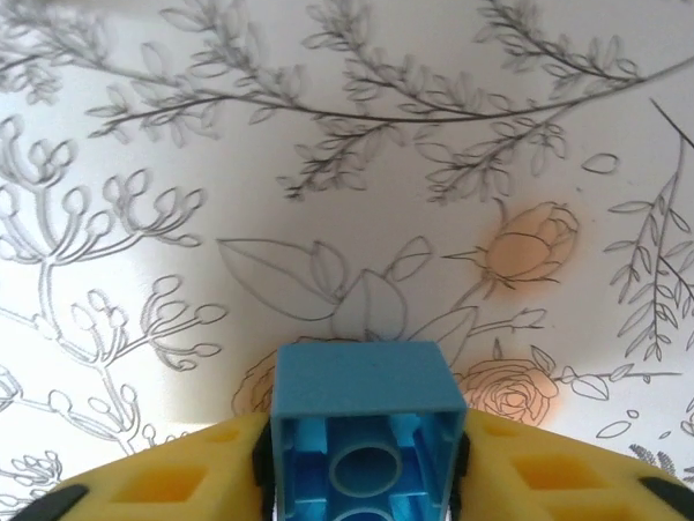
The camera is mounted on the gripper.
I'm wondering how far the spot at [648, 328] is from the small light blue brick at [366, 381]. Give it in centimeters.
Just about 6.8 cm.
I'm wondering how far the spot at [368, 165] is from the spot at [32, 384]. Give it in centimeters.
Just about 8.0 cm.
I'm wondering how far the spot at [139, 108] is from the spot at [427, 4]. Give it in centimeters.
Just about 4.9 cm.
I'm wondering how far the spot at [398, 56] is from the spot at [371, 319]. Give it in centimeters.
Just about 4.9 cm.
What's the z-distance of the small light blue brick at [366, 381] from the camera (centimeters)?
It's 8.1 cm away.
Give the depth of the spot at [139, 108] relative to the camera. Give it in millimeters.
The spot at [139, 108] sits about 72 mm away.
